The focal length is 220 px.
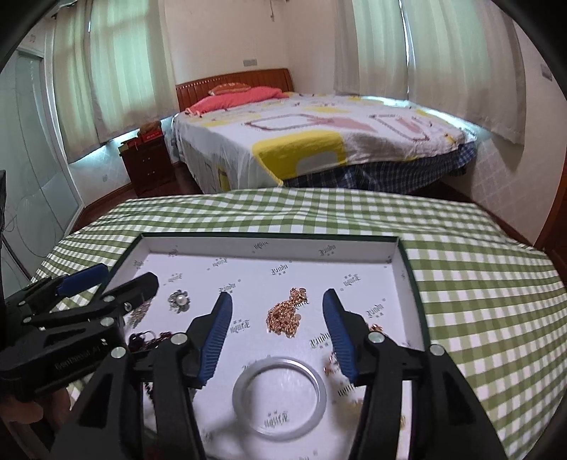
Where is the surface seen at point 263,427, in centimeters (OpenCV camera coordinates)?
(-0.9, 13.4, 11.5)

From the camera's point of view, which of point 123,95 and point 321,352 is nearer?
point 321,352

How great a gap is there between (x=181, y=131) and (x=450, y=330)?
1691 millimetres

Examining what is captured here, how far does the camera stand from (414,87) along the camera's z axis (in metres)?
0.987

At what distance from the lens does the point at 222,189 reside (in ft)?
2.116

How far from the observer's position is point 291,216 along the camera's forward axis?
0.961 ft

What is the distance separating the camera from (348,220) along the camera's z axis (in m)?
0.293

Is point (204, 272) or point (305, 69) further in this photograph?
point (305, 69)

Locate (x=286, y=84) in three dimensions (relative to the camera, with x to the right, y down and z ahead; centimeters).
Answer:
(12.7, -198.1, 216.5)

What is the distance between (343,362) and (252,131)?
54.6cm

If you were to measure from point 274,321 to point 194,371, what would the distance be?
128 mm

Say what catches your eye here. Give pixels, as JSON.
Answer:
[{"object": "white bangle", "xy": [280, 391]}, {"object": "pearl ring", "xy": [180, 301]}, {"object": "gold chain", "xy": [285, 313]}]

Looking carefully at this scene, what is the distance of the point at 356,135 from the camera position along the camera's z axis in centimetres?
46.0

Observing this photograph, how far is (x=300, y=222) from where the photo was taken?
0.275 meters

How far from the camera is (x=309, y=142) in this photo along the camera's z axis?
0.416 metres

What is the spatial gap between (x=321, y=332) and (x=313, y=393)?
0.056 meters

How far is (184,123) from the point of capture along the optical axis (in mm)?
1210

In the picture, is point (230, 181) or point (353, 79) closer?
point (230, 181)
